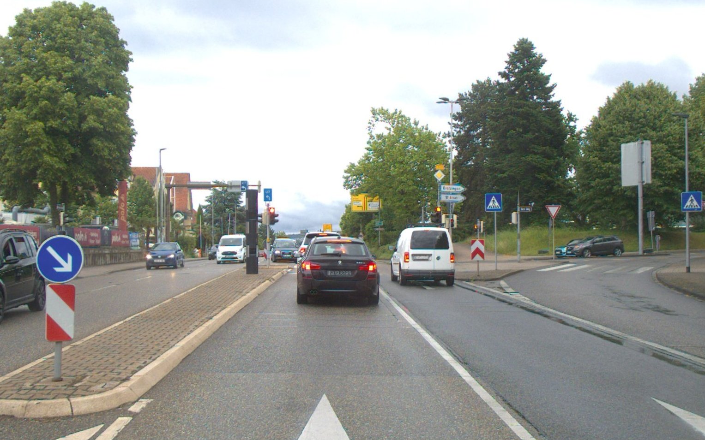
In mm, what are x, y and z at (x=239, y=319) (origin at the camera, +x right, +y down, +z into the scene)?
(-1987, 1677, 13137)

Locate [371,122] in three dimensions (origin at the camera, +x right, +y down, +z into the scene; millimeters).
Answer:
(1816, -8901, 71859)

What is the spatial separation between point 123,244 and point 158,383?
43.9m

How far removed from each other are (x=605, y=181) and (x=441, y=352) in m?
62.2

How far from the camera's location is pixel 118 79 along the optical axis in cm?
5463

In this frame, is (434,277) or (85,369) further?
(434,277)

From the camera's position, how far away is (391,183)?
242 feet

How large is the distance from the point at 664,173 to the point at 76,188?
49688mm

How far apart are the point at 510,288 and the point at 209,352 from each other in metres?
14.3

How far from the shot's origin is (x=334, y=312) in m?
14.9

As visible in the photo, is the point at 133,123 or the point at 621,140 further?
the point at 621,140

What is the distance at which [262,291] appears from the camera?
1946 centimetres

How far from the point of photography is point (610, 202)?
68.8 metres

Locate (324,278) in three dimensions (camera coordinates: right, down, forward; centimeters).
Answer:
(-58, 118, 1570)

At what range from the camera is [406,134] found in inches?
2763

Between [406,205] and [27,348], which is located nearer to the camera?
[27,348]

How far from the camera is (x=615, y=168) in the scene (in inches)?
2643

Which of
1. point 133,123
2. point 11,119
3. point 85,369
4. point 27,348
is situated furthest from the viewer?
point 133,123

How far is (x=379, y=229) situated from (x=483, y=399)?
69546mm

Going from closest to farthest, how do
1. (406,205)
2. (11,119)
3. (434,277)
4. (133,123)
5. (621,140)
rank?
(434,277) < (11,119) < (133,123) < (621,140) < (406,205)

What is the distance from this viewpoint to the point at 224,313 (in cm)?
1316

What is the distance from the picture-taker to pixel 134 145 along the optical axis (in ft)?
175

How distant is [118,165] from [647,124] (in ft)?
151
